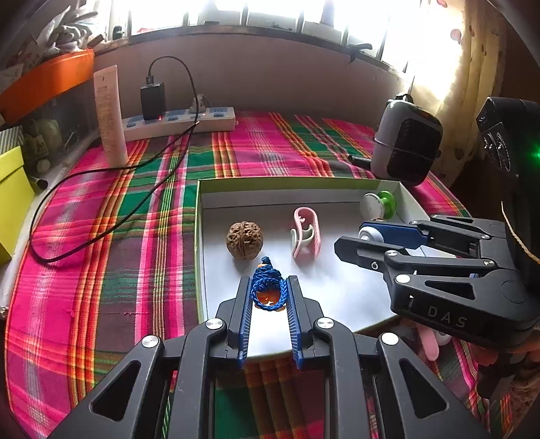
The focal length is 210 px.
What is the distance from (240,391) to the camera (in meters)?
0.098

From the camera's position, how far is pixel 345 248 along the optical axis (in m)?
0.140

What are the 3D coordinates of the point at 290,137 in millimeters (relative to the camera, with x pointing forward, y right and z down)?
(359, 38, -147)

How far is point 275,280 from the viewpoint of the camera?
11.6cm

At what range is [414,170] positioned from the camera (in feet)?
0.892

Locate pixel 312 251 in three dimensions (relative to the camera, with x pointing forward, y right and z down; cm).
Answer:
(17.8, 3.7, 2.7)

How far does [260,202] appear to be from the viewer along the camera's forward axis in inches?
8.21

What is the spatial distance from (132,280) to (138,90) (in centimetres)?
45.8

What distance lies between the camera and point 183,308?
0.430 ft

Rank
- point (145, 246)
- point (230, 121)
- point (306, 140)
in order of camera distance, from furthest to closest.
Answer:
point (306, 140) → point (230, 121) → point (145, 246)

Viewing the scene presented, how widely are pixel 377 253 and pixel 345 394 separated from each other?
0.095 metres

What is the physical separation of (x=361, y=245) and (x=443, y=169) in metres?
0.825

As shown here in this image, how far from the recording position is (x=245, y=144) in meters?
0.311

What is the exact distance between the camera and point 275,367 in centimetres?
11.2

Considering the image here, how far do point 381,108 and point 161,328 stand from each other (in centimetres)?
74.5

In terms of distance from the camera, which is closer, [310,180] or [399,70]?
[310,180]

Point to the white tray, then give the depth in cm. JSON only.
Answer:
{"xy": [340, 291], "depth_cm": 15.7}

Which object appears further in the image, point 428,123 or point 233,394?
point 428,123
